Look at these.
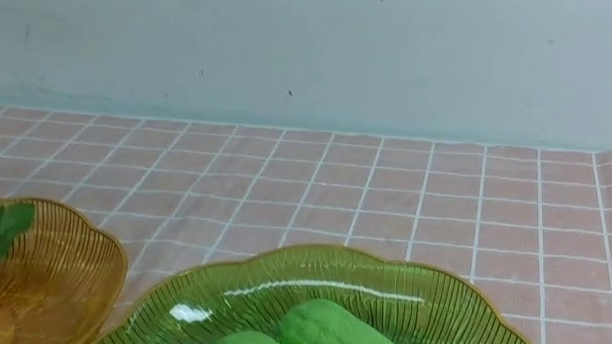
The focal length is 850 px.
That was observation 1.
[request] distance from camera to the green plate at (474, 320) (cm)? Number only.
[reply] 50.5
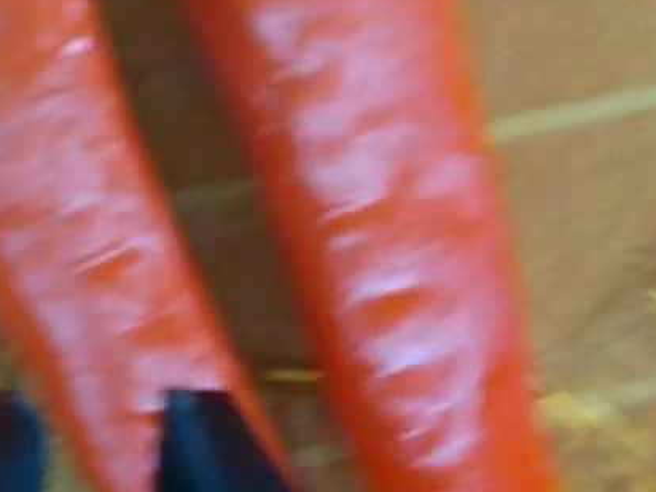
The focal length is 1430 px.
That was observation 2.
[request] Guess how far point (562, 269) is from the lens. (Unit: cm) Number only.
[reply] 20.8
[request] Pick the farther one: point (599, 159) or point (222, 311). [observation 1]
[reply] point (599, 159)
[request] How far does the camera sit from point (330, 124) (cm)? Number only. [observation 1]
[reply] 82.6
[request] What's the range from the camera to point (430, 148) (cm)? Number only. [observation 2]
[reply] 16.7
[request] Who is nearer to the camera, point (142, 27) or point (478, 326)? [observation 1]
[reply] point (478, 326)
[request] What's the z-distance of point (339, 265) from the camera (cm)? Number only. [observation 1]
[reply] 54.5
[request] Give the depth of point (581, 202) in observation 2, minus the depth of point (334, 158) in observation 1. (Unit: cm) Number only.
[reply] -56.5
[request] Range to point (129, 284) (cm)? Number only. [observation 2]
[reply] 16.3
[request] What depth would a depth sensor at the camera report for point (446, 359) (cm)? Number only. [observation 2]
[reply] 17.6
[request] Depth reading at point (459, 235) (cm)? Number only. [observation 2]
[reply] 17.2
